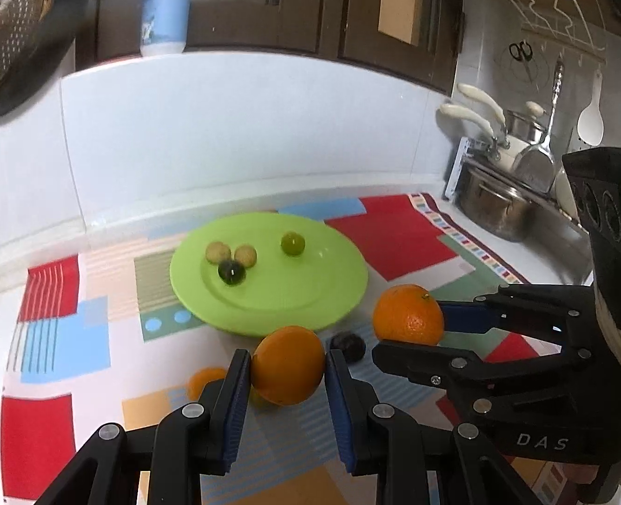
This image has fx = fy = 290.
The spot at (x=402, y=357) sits 12cm from the camera.
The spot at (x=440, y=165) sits 61cm from the camera.
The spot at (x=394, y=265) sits 37cm from the camera.
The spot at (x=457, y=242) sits 47cm from the camera.
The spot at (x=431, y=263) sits 39cm from the camera.
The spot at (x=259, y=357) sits 11cm from the camera.
